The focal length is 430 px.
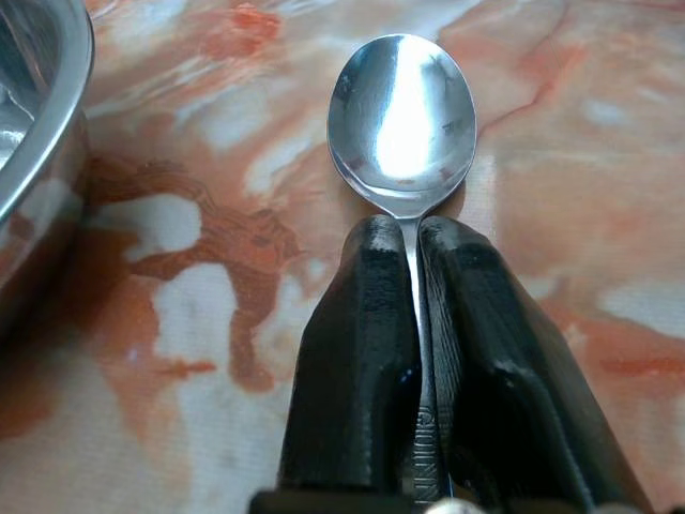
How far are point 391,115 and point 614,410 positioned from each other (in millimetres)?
92

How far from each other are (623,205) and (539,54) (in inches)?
2.79

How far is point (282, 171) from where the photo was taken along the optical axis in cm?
12.8

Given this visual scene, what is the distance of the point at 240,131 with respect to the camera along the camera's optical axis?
142 millimetres

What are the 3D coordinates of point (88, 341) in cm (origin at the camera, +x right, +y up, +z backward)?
(-6.0, -2.2, -10.2)

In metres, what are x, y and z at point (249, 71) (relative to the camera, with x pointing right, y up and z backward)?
(-0.034, 0.067, -0.163)

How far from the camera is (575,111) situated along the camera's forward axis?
13.3 cm

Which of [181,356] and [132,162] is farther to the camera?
[132,162]

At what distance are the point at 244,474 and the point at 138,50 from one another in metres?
0.18

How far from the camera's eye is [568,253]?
0.10 meters

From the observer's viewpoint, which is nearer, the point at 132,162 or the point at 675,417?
the point at 675,417

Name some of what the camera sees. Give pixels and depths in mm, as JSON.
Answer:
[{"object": "shiny stainless steel spoon", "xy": [402, 112], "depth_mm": 127}]

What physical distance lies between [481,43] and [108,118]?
0.14 meters

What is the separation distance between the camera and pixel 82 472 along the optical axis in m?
0.09

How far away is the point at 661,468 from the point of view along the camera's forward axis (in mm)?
76

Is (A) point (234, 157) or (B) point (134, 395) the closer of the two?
(B) point (134, 395)

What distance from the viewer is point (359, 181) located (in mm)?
126

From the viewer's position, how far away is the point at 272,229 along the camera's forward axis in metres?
0.12
